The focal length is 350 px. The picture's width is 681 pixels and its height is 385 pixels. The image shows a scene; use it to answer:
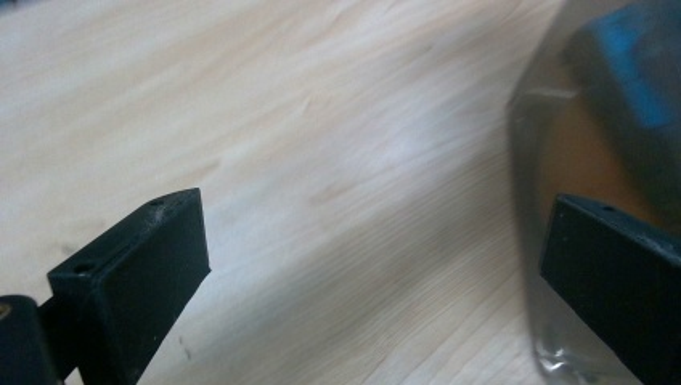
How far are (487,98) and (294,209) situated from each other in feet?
0.508

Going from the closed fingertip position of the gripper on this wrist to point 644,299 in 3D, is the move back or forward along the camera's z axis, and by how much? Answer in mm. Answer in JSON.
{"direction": "back", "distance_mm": 48}

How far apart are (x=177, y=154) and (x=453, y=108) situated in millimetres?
185

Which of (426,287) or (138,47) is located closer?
(426,287)

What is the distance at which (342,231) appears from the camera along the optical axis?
203 millimetres

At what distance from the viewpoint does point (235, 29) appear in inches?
10.23

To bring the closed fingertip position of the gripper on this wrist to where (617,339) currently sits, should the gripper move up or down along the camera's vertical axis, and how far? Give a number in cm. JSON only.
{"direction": "down", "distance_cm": 2.3}

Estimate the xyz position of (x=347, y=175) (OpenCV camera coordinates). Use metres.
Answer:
(0.004, -0.011, 0.217)

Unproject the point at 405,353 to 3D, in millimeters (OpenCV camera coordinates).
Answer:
(34, 83, 179)

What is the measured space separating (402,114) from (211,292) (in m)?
0.162

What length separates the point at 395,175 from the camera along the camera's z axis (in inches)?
8.58

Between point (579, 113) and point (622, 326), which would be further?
point (579, 113)

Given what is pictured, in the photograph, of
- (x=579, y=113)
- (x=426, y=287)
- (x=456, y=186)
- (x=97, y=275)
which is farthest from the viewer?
(x=579, y=113)

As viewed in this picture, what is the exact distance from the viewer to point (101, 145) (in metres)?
0.219

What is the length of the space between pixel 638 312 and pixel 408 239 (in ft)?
0.450

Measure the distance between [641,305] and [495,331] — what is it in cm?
13.3

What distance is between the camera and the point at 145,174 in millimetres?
213

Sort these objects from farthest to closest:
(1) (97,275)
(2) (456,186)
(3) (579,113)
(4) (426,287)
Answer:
(3) (579,113)
(2) (456,186)
(4) (426,287)
(1) (97,275)

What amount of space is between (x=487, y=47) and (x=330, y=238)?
190mm

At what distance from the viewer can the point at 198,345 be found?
0.178 m

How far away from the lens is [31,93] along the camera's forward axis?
232 mm

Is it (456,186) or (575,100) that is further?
(575,100)

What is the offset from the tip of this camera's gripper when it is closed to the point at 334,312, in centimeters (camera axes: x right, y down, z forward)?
(-1.3, 5.6, 7.3)

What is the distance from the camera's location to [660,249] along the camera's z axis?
6.3 cm

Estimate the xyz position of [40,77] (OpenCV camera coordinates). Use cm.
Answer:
(-20.6, -7.9, 23.7)

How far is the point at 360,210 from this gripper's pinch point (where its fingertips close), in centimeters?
9.5

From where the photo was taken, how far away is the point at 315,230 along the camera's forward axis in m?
0.203
